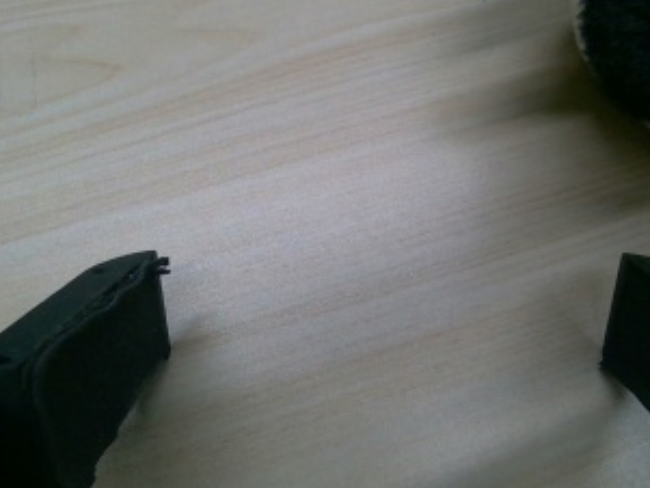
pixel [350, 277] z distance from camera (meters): 0.11
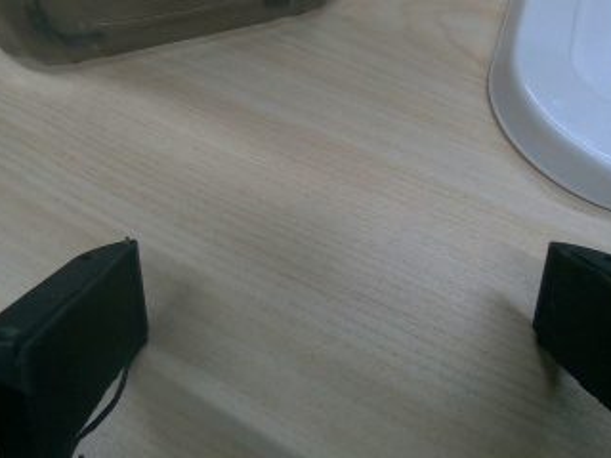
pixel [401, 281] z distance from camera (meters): 0.10
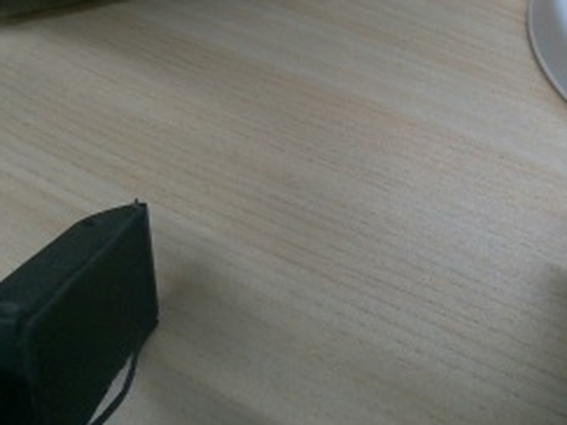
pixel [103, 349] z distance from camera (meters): 0.07
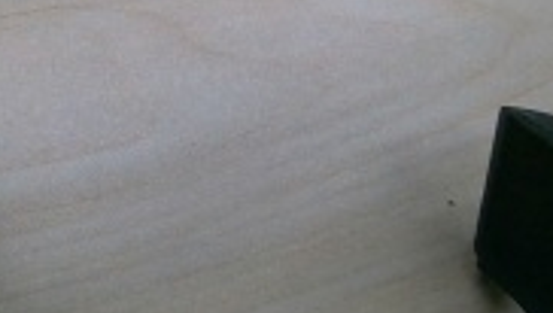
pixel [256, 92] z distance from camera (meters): 0.11
